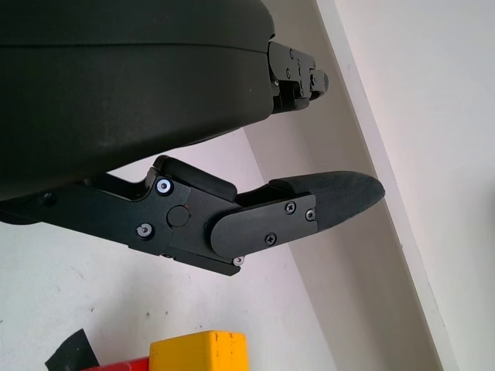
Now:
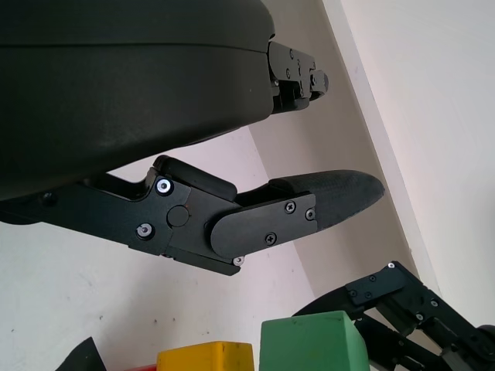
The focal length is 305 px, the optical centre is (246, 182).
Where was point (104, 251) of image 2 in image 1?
[96, 243]
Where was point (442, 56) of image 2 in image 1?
[434, 54]
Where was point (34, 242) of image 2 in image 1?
[24, 232]
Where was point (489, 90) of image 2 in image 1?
[478, 88]
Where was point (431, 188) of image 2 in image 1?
[422, 184]
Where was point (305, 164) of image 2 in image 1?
[298, 160]
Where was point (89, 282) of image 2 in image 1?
[80, 274]
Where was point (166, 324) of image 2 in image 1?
[159, 317]
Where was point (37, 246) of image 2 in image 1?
[27, 236]
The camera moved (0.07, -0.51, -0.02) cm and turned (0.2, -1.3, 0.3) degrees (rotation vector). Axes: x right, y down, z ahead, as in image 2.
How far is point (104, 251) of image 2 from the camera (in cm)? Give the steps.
Same point in image 1: (96, 243)
Lens distortion: small
Without the rotation = (96, 243) rotated by (-0.2, 1.3, -0.3) degrees = (105, 244)
Disparity in y = 244 − 251 = -7 px, too small to triangulate
Depth by eye ≈ 23.2 cm
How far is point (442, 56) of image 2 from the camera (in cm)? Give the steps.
Same point in image 1: (434, 54)
Lens distortion: small
Without the rotation = (434, 54) rotated by (-0.2, 1.3, -0.3) degrees = (443, 52)
Disparity in y = 52 − 56 = -4 px, too small to triangulate
Depth by eye ≈ 46.5 cm
